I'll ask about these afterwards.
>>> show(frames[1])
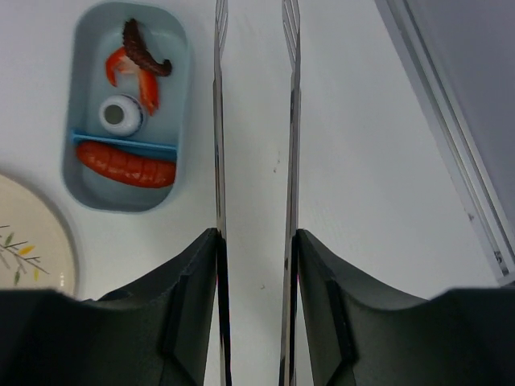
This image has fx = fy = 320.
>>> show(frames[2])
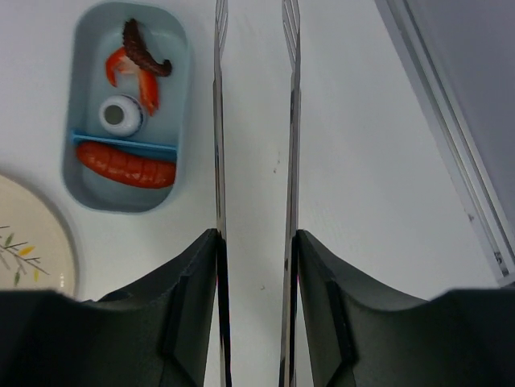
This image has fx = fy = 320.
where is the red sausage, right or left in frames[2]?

left

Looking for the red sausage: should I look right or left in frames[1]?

left

